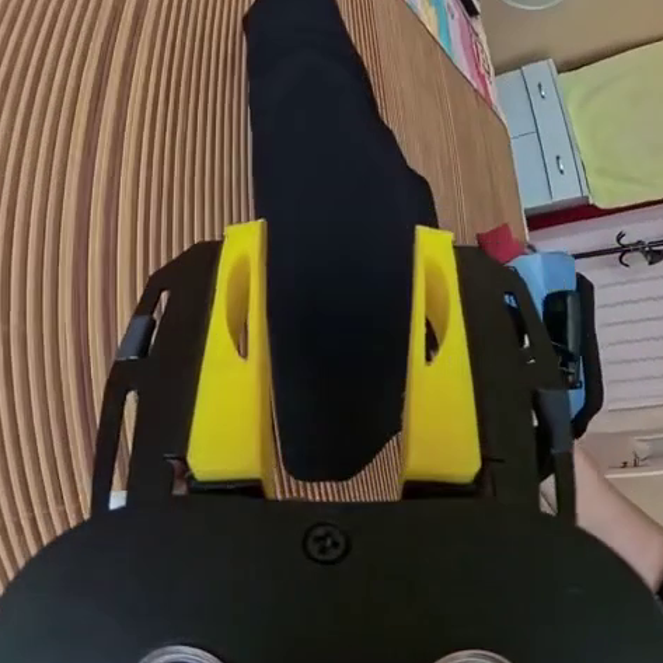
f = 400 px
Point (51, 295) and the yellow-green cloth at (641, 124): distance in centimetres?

213.9

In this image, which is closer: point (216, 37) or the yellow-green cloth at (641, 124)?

point (216, 37)

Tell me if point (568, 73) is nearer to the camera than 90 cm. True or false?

false

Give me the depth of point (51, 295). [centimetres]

12.9

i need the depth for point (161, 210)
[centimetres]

16.7

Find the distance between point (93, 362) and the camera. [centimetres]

14.3

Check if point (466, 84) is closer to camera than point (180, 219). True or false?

false

